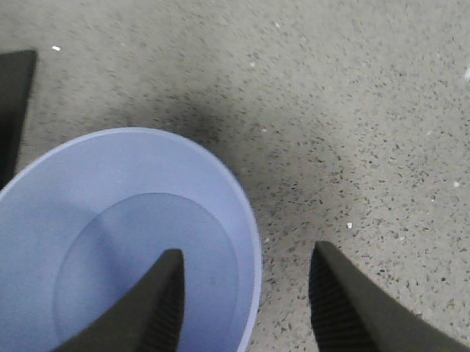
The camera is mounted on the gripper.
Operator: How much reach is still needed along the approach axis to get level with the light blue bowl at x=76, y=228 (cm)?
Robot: 13.1 centimetres from the fingertips.
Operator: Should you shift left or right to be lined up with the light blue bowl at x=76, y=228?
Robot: I'd say left.
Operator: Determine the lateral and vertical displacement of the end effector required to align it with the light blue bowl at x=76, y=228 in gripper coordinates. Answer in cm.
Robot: The gripper should go 10.6 centimetres to the left and 5.7 centimetres down.
